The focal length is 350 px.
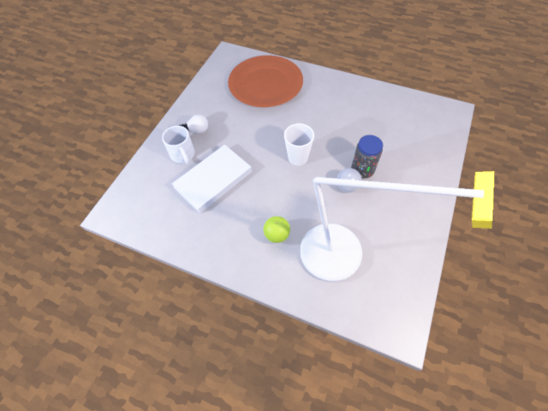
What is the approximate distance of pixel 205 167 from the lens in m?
1.001

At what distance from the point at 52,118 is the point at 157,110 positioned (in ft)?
2.412

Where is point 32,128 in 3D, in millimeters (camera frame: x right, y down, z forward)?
(-1656, -533, 2407)

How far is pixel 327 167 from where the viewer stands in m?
1.020

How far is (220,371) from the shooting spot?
161.3 centimetres

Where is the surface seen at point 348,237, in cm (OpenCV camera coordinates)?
(18.8, 8.1, 88.8)

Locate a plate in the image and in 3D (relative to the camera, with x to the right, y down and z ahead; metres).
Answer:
(265, 80), at (-0.028, -0.428, 1.204)

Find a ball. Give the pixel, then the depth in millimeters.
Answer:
[348,175], 924 millimeters

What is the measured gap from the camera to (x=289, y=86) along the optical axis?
1.180 metres

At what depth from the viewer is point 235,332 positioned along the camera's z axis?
169.5 centimetres

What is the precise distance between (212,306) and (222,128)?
1006mm

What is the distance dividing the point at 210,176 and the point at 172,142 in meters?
0.180

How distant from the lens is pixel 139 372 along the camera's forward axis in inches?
63.86

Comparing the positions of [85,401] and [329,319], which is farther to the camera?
[85,401]

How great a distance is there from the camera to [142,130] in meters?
2.364

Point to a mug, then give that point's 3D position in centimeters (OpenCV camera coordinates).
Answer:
(181, 149), at (-25.8, -15.7, 98.0)

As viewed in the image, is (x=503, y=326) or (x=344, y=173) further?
(x=503, y=326)

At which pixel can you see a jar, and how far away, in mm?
(367, 155), 906 mm

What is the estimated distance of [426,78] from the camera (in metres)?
2.527

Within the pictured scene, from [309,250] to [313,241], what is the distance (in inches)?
1.11

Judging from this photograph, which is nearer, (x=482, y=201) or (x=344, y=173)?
(x=482, y=201)
